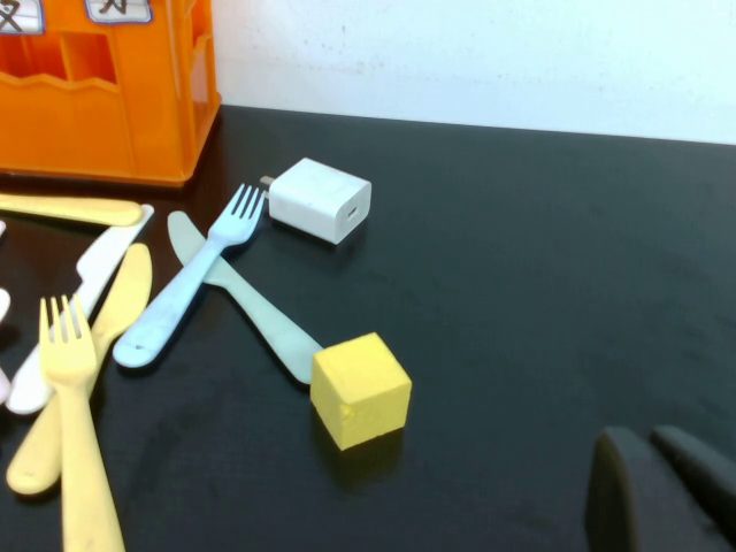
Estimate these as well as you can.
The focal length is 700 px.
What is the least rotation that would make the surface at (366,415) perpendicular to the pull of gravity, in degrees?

89 degrees.

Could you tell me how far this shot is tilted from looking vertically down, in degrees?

50 degrees.

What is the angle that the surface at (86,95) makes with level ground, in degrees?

88 degrees.

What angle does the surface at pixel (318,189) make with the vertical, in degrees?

88 degrees.

